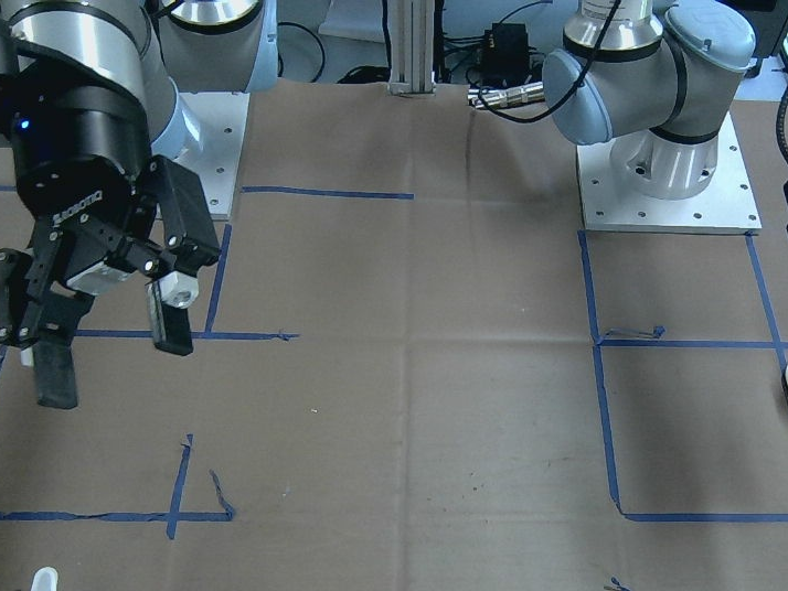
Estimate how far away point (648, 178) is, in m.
1.085
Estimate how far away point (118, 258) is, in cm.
42.2
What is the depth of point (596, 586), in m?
0.826
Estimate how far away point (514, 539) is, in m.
0.844
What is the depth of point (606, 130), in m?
0.935
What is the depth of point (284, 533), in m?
0.839
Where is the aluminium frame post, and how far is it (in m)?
(411, 22), 1.090 m
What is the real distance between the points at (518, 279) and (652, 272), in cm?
18.6
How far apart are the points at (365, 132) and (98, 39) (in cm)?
73.5
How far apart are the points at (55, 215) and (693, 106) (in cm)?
78.6
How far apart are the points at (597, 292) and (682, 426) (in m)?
0.218
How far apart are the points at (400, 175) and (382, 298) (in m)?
0.219
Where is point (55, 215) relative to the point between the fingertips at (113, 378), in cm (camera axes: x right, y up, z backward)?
-4.4, 9.5, -2.3
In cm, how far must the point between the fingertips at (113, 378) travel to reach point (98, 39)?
20.1
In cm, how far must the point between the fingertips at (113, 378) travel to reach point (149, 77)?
25.6
